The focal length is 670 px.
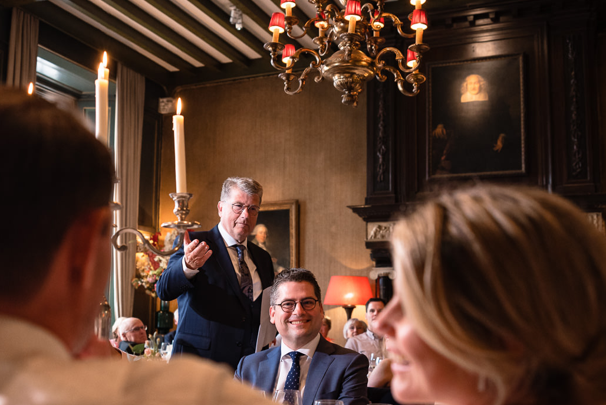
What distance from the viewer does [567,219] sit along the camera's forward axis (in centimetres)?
82

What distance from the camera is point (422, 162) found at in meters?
7.01

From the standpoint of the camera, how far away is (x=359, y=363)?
2.73 m

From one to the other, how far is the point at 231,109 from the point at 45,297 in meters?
8.01

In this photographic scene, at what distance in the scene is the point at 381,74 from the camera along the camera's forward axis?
462cm

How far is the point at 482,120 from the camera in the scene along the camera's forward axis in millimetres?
6876

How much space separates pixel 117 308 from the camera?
725cm

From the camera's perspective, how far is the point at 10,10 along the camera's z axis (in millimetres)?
6405

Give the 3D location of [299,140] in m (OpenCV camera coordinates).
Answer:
(-0.05, -0.74, 8.11)

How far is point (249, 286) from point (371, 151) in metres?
4.08

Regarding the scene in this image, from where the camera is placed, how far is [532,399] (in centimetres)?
81

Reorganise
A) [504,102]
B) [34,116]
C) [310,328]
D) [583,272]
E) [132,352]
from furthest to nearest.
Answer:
[504,102], [132,352], [310,328], [583,272], [34,116]

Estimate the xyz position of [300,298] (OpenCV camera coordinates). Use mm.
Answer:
(-12, 429, 3000)

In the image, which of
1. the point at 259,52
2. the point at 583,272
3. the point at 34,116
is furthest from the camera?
the point at 259,52

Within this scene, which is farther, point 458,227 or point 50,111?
point 458,227

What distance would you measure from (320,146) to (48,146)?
24.4 ft

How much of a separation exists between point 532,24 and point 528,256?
659cm

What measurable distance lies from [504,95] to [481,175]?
0.81m

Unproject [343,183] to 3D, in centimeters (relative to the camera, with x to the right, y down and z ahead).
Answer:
(47, -22, 786)

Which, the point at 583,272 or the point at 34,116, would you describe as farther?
the point at 583,272

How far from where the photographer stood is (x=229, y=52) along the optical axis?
802 cm

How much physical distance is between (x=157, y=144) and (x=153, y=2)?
7.39 feet

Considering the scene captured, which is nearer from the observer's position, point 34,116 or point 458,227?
point 34,116
